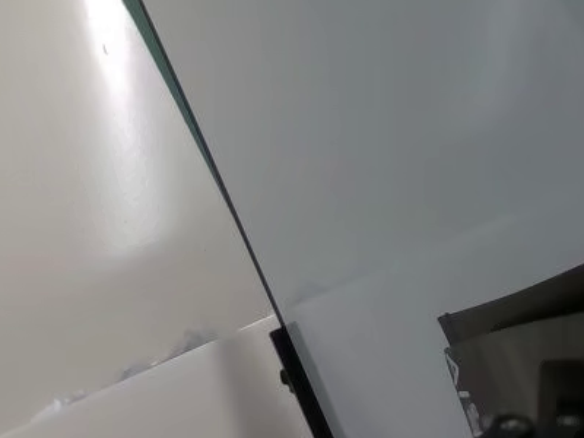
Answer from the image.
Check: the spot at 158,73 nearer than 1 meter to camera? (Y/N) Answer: N
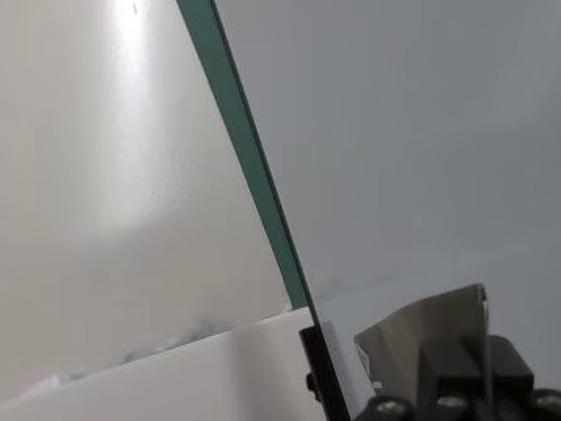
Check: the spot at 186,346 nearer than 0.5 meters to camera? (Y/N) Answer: N
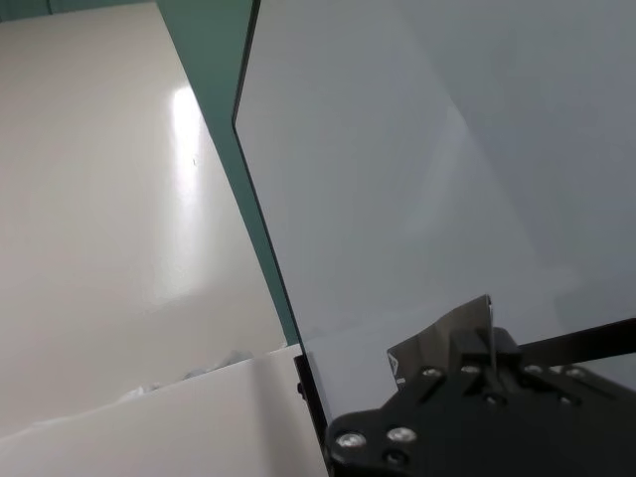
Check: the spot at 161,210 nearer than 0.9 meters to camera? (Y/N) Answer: N
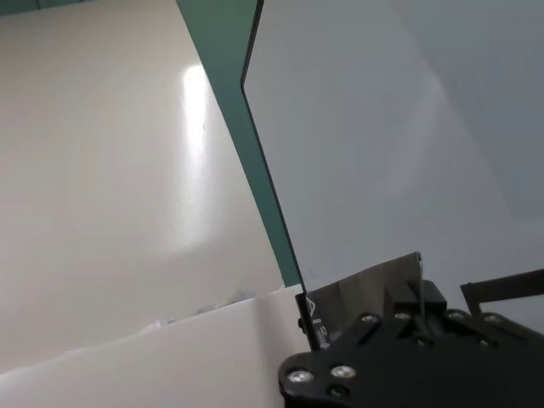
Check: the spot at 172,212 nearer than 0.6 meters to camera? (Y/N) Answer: N
